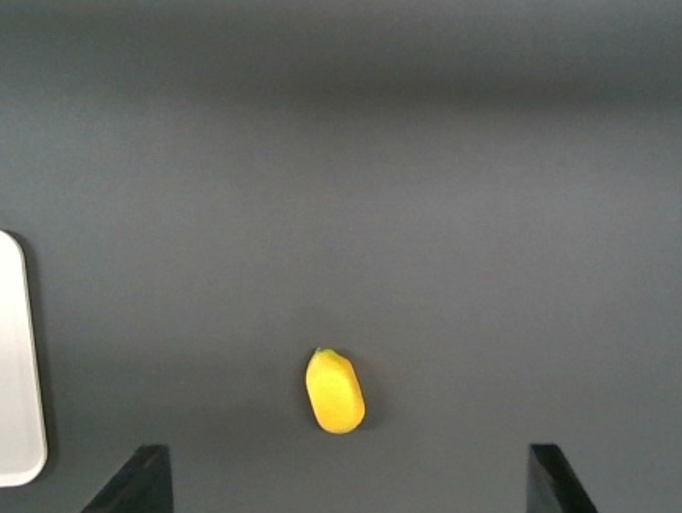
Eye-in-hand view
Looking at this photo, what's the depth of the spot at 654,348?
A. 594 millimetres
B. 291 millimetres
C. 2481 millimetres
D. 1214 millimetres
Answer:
A
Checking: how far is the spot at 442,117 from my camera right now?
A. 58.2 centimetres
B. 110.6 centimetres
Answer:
A
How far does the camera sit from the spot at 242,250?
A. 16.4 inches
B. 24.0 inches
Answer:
B
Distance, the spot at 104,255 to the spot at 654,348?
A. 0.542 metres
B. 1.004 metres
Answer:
A
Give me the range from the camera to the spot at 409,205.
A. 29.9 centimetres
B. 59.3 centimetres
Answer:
B
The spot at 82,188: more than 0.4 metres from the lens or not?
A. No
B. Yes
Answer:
B
